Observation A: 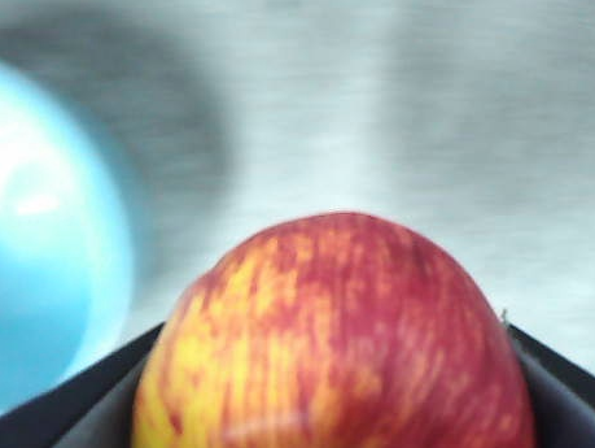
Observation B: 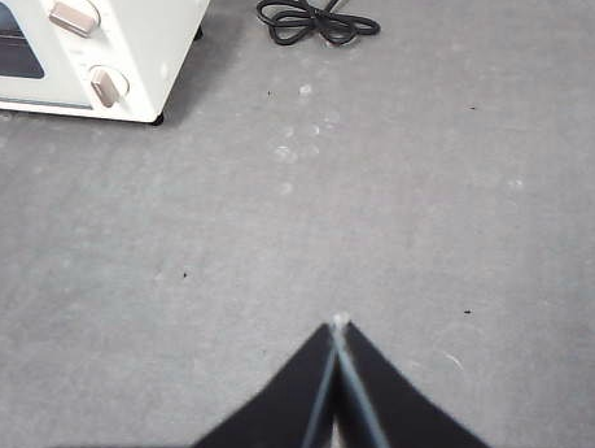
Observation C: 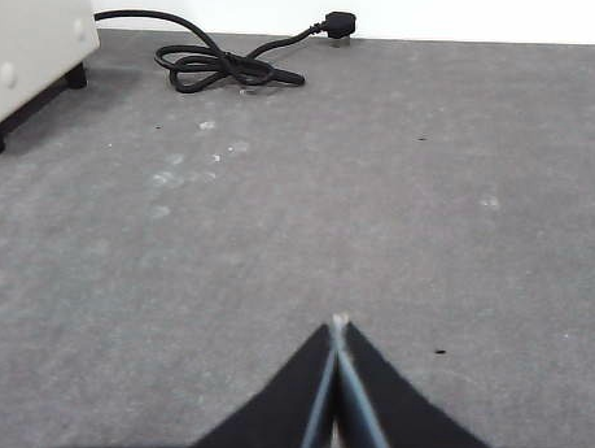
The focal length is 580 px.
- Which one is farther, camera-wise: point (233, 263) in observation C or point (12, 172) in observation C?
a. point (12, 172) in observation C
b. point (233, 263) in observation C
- a
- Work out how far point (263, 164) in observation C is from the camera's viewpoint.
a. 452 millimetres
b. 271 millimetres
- a
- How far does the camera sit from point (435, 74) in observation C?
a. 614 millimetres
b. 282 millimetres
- a
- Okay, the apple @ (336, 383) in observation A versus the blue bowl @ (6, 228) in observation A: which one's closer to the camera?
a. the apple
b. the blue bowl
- a
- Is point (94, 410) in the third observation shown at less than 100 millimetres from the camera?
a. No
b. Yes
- a
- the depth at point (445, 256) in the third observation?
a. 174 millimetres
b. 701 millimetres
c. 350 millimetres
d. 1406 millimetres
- c
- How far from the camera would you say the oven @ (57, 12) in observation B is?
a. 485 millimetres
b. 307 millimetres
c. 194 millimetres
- a
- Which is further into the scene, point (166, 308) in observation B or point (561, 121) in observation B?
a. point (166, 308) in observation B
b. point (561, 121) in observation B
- b
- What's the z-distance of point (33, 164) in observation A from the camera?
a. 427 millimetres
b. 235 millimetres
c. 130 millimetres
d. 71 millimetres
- b
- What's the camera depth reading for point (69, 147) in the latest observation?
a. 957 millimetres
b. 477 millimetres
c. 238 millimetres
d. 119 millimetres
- b
